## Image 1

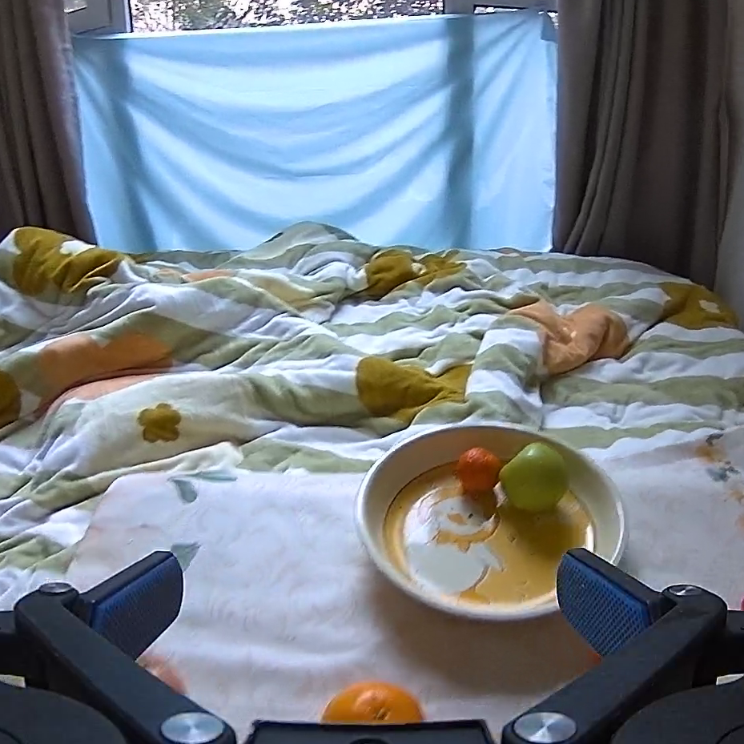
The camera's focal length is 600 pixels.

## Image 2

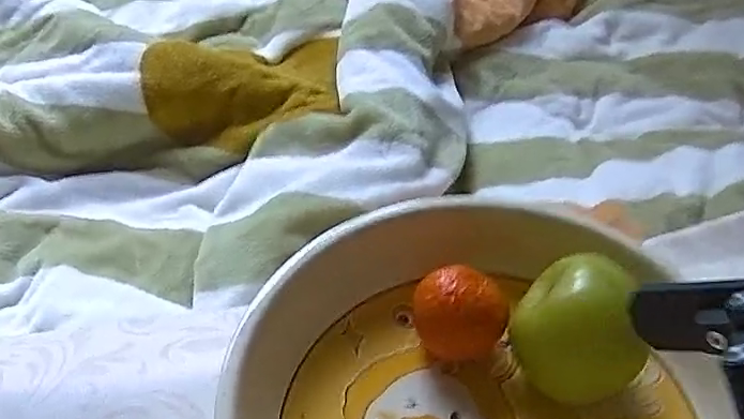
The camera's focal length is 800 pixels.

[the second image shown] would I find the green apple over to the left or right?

right

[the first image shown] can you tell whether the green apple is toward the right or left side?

right

